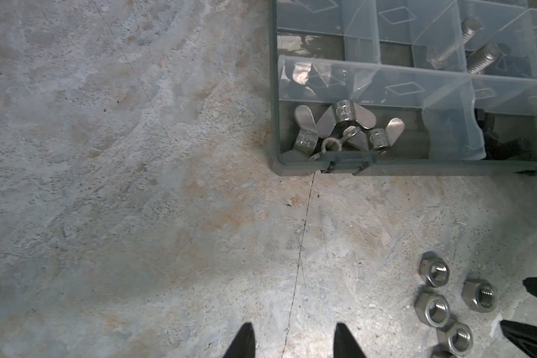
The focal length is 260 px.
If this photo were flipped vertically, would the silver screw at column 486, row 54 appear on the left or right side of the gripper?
right

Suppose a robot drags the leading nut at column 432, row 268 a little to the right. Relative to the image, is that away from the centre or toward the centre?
away from the centre

